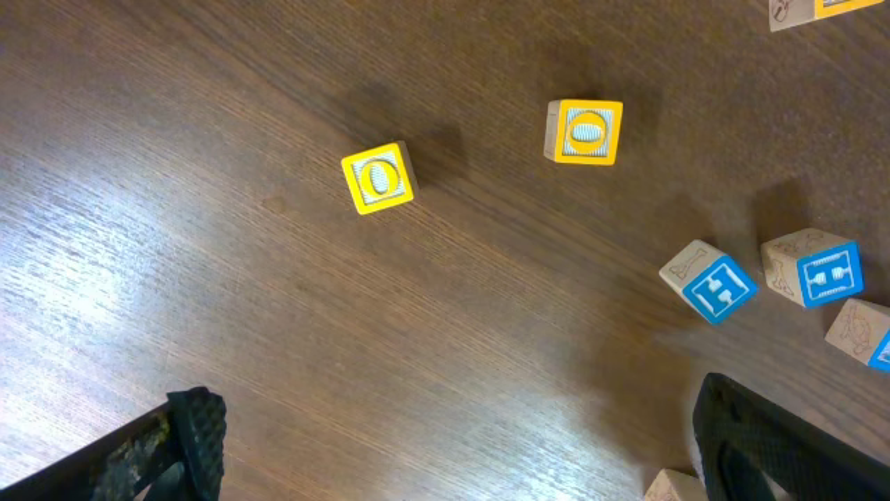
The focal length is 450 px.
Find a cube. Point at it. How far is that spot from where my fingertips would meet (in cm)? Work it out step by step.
Where the fingertips would meet: pixel (440, 411), depth ≈ 9.5 cm
Cube: pixel (702, 273), depth ≈ 23.8 cm
Forward = object depth - fingertip depth = 23.8 - 9.5 = 14.3 cm
Right of the fingertips ≈ 13.8 cm
Down from the fingertips ≈ -2.2 cm
Distance = sqrt(forward^2 + right^2 + down^2) = sqrt(14.3^2 + 13.8^2 + (-2.2)^2) = 20.0 cm
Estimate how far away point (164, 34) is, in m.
0.243
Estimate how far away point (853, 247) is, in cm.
23.0
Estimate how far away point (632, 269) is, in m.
0.271
